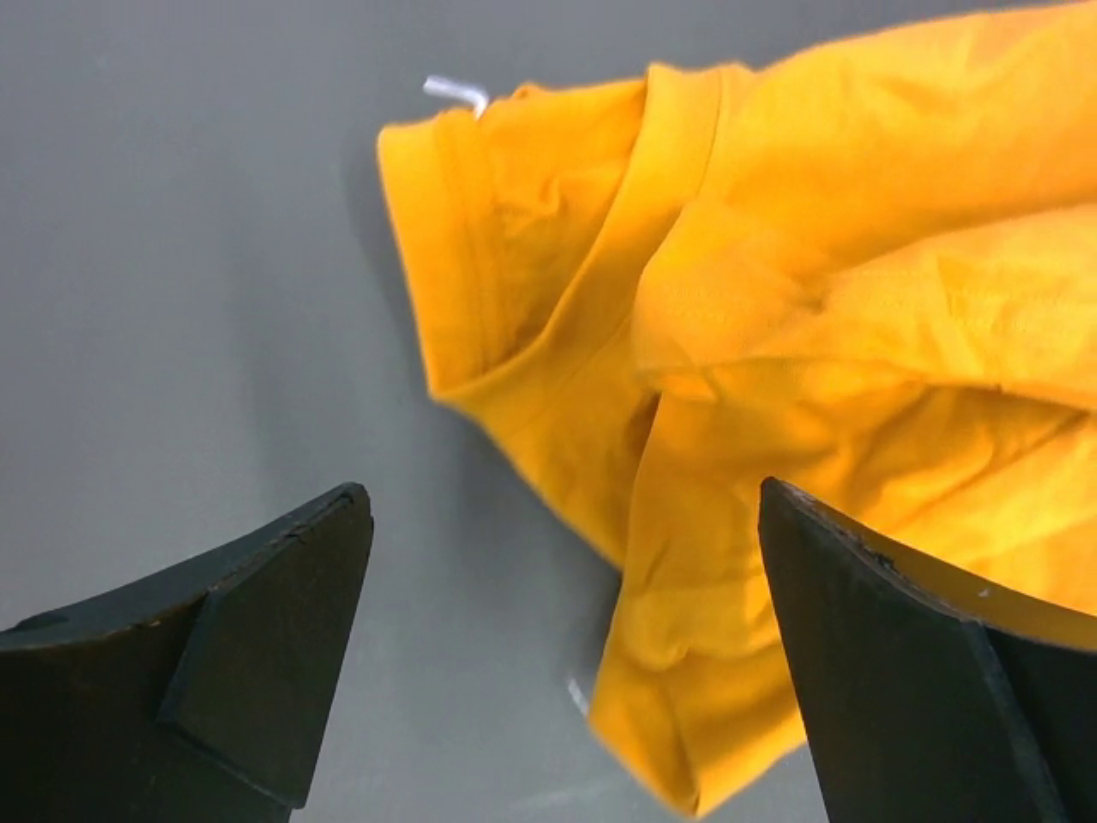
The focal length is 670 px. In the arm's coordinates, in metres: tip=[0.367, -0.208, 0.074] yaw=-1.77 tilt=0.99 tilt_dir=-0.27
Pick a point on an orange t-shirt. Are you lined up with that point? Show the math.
Orange t-shirt: pixel (772, 343)
Spot straight below the gripper: (547, 496)
Error right in the picture ≈ 0.052 m
Error up in the picture ≈ 0.037 m
Picture right, in the arm's axes = (cos(yaw), sin(yaw)) = (cos(-1.77), sin(-1.77)) = (-0.198, -0.980)
Picture up, in the arm's axes = (-sin(yaw), cos(yaw)) = (0.980, -0.198)
Move = error right × picture right + error up × picture up = 0.052 × (-0.198, -0.980) + 0.037 × (0.980, -0.198) = (0.026, -0.058) m
Goal = tip + move = (0.367, -0.208) + (0.026, -0.058) = (0.393, -0.266) m
Length of the move = √(0.026² + (-0.058)²) = 0.064 m
Lined up (within 0.02 m)? 0.064 ≥ 0.02, so no
